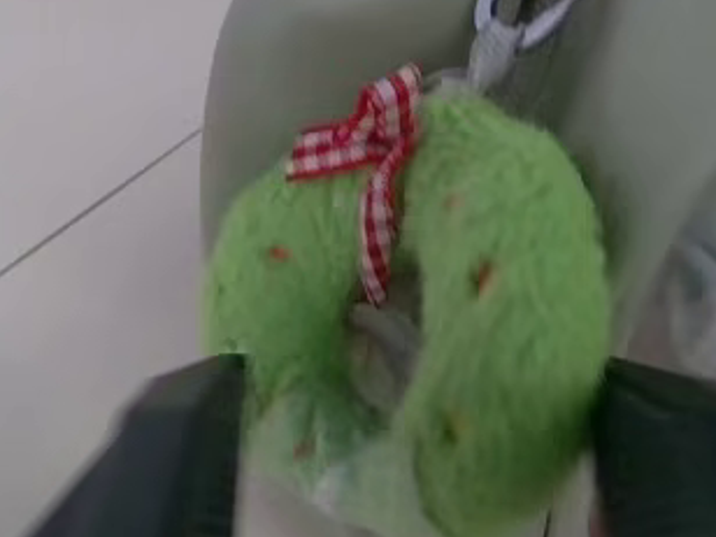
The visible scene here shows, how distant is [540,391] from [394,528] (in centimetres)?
2.4

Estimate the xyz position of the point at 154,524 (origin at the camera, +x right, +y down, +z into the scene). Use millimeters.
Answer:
(-16, 20, 69)

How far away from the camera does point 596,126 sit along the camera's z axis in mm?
112

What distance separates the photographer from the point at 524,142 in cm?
10.6

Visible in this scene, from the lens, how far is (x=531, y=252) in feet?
0.31

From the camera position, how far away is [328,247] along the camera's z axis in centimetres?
11.2

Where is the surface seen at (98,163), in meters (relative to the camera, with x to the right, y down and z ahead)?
(-0.087, -0.035, 0.309)

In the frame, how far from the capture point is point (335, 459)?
11.5 centimetres

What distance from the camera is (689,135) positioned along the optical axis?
0.11 m

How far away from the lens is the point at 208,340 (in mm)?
127

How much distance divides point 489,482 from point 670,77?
5.2cm

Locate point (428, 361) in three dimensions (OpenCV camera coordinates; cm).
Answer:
(0.8, 1.1, 10.6)

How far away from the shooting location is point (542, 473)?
0.328ft

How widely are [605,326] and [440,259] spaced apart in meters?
0.02

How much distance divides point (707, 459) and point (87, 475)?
2.05 inches

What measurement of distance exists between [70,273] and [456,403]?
0.20m

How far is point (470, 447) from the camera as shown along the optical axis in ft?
0.31
